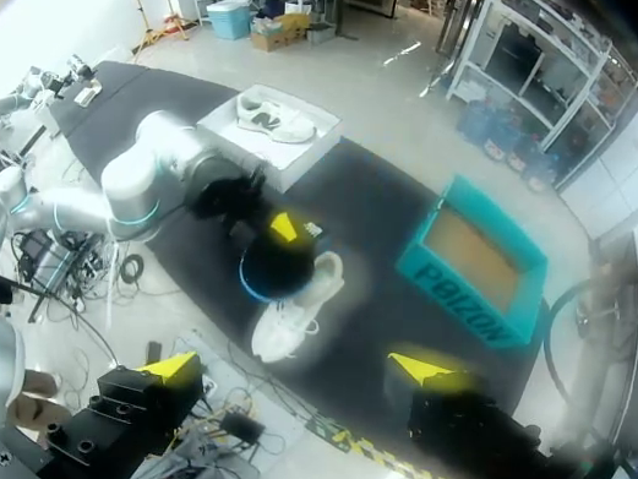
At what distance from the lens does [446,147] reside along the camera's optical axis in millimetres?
1989

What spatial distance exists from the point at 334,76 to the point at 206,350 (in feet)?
8.739

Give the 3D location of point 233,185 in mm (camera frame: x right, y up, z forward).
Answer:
(-121, 79, 351)

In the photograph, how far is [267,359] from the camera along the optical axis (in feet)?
1.647

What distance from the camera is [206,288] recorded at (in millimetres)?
609

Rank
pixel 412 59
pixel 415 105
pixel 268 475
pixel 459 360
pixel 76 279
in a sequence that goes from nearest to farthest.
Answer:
pixel 459 360, pixel 268 475, pixel 76 279, pixel 415 105, pixel 412 59

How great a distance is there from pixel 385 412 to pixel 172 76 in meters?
1.717

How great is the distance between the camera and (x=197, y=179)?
0.332 metres

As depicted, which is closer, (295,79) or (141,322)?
(141,322)

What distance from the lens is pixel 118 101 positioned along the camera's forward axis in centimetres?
98.0

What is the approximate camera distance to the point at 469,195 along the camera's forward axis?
648 millimetres

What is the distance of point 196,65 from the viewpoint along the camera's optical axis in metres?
2.434

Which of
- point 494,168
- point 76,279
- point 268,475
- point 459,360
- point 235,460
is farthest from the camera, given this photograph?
point 494,168

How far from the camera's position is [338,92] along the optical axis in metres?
2.184

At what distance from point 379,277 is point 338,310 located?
137 millimetres

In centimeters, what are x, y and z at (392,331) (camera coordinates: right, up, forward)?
(18.6, -22.3, 59.6)

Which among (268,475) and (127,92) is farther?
(127,92)

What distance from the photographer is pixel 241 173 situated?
368 mm

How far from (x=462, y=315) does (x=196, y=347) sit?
3.901 feet

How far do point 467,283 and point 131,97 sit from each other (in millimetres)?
1672

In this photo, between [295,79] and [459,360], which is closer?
[459,360]

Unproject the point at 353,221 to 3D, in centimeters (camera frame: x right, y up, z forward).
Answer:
(9.5, 5.1, 71.3)

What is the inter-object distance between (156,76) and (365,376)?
173.6 cm
